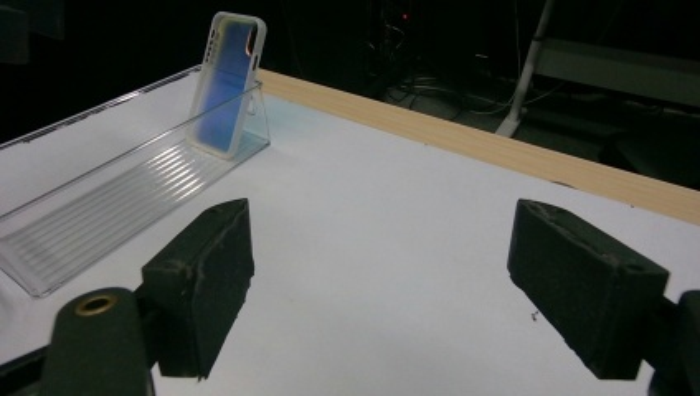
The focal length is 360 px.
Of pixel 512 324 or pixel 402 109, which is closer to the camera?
pixel 512 324

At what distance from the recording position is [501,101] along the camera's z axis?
180.1 centimetres

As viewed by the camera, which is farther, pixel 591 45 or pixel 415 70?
pixel 415 70

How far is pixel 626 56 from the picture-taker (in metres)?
1.312

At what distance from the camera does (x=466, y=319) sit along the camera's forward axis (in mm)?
245

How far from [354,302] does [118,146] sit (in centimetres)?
33.8

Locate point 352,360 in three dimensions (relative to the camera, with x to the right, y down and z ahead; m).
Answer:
(0.002, 0.103, 0.226)

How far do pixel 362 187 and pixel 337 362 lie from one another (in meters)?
0.171

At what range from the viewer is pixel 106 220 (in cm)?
32.1

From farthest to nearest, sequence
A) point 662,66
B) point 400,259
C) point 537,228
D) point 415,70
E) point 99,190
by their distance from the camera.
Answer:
point 415,70 → point 662,66 → point 99,190 → point 400,259 → point 537,228

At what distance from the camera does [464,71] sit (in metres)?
1.737

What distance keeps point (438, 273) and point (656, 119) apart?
200.1cm

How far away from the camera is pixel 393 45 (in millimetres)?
1921

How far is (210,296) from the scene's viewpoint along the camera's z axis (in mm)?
71

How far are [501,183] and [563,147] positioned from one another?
4.633 ft

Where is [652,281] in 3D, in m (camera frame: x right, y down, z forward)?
(0.053, 0.015, 0.062)

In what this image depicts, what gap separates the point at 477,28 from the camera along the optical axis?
1.555 metres

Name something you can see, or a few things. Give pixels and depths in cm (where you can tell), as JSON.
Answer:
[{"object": "phone case", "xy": [230, 84], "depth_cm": 38.2}, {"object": "clear slotted rack", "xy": [124, 205]}]
